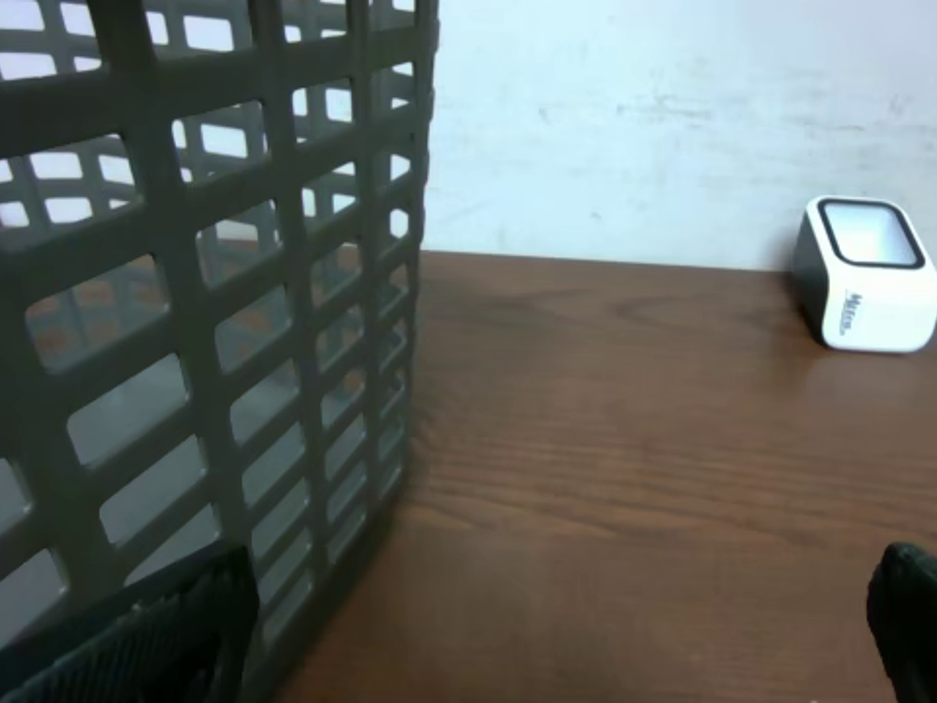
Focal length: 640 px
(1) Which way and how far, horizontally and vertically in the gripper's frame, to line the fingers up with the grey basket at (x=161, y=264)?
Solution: The gripper should go 7.6 cm to the left and 3.4 cm up.
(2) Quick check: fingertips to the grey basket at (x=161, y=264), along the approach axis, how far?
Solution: Roughly 4.6 cm.
